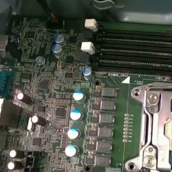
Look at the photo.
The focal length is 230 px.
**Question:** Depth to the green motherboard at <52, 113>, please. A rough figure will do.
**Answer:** 19 cm.

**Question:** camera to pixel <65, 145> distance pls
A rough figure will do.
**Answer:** 18 cm.

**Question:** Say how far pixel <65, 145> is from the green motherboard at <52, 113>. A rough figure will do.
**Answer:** 3 cm.

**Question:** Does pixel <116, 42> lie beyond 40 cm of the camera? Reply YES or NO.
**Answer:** NO.

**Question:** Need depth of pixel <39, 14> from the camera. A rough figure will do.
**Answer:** 21 cm.

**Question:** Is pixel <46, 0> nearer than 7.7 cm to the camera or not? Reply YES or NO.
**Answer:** NO.

